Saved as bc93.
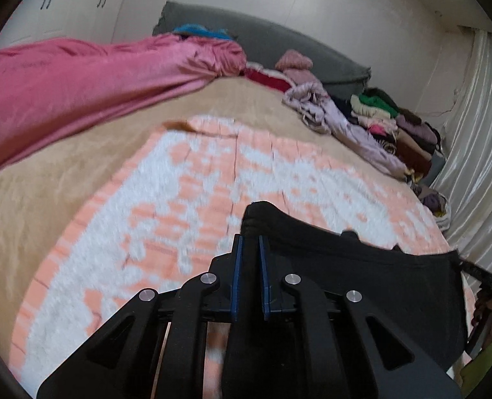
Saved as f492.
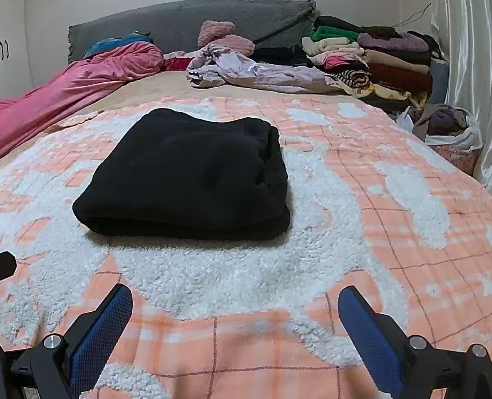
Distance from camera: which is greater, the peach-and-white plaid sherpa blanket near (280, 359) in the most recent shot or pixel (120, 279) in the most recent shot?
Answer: pixel (120, 279) in the most recent shot
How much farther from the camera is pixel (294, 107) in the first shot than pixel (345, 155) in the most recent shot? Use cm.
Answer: 46.8
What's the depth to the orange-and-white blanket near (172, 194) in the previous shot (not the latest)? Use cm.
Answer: 22.1
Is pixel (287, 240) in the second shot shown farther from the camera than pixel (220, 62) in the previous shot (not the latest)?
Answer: no
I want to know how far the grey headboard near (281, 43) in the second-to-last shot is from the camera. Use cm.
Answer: 135.6
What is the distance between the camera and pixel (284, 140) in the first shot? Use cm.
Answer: 48.5
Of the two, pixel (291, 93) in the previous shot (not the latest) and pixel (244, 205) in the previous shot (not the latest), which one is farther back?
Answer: pixel (291, 93) in the previous shot (not the latest)
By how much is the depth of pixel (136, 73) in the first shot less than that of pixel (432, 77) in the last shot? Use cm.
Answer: 94.2
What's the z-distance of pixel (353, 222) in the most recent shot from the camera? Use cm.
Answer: 23.1
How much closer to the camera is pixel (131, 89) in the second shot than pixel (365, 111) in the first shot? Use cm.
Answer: 34.5
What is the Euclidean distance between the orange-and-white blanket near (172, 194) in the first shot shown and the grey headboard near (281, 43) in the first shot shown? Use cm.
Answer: 184.9
